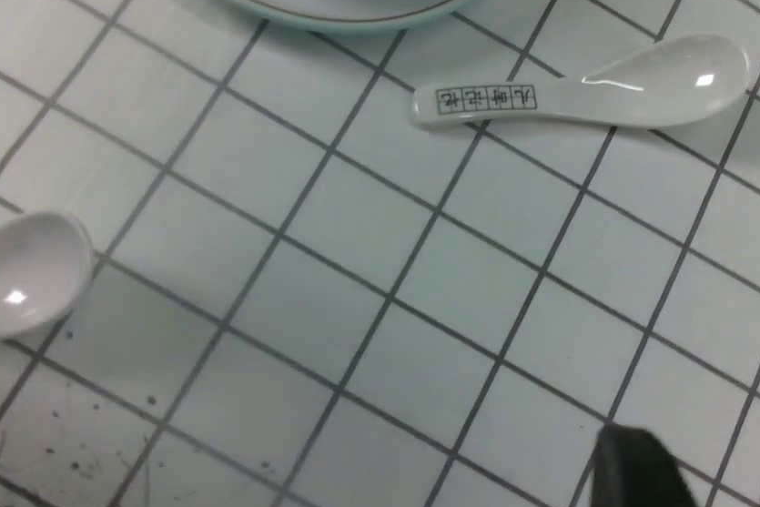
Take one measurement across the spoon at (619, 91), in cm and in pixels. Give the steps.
Physical span ≈ 12.1 cm
Edges: (449, 124), (747, 68)
Apparent span = √((747 − 449)² + (124 − 68)²) = 303 px
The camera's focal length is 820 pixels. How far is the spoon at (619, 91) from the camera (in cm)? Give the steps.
Depth = focal length × physical span ÷ apparent span = 820 × 12.1 ÷ 303 = 32.7 cm
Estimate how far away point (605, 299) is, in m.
0.329
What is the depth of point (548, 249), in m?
0.330
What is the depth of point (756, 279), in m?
0.344
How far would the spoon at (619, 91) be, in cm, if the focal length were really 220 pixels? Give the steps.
Depth = focal length × physical span ÷ apparent span = 220 × 12.1 ÷ 303 = 8.8 cm
